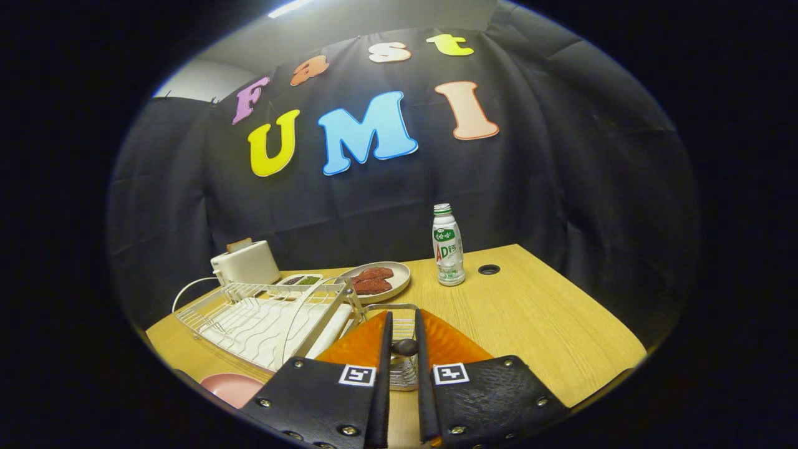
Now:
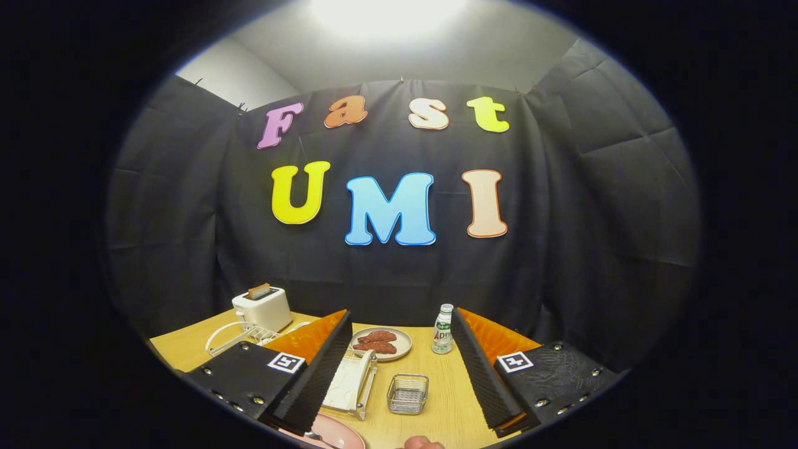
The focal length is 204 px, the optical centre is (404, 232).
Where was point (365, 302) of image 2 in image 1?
[356, 236]
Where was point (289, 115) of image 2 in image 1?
[257, 88]
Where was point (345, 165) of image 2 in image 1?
[314, 108]
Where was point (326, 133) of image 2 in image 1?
[294, 90]
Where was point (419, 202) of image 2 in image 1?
[393, 114]
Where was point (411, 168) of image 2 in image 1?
[380, 91]
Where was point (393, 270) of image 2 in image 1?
[379, 193]
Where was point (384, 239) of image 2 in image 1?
[362, 159]
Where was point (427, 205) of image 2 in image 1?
[401, 115]
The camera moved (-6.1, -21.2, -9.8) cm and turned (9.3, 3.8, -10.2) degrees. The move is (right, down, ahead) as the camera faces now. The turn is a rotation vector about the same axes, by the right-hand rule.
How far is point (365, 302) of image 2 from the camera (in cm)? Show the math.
Same point in image 1: (356, 236)
Lens distortion: too large to triangulate
Estimated depth ≈ 73.5 cm
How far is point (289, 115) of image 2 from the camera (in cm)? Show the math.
Same point in image 1: (257, 88)
Lens distortion: too large to triangulate
Estimated depth ≈ 78.0 cm
